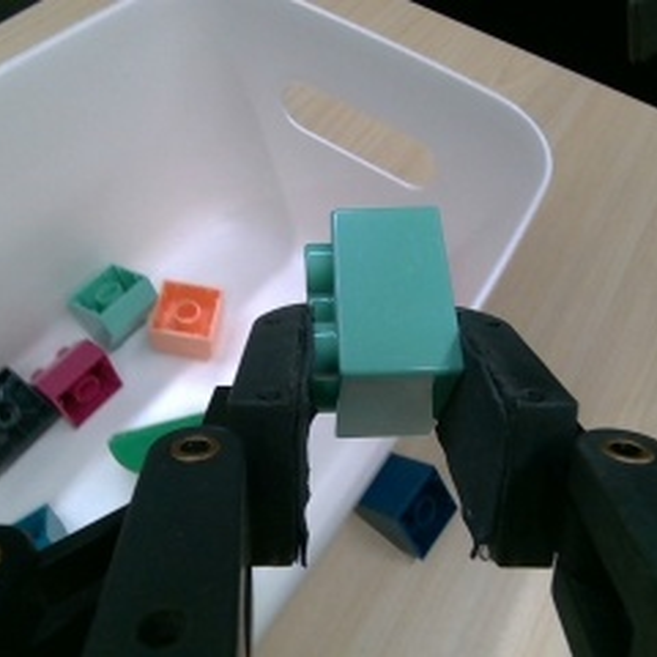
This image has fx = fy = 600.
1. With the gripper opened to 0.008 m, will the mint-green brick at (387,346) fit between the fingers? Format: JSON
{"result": false}
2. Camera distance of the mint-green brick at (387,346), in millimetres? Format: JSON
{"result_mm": 83}
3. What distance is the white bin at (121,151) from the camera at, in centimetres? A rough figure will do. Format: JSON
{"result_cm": 28}
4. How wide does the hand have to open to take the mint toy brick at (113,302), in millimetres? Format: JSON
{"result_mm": 39}
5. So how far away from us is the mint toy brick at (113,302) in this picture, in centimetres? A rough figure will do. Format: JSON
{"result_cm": 29}
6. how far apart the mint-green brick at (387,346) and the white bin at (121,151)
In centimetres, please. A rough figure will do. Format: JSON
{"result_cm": 24}
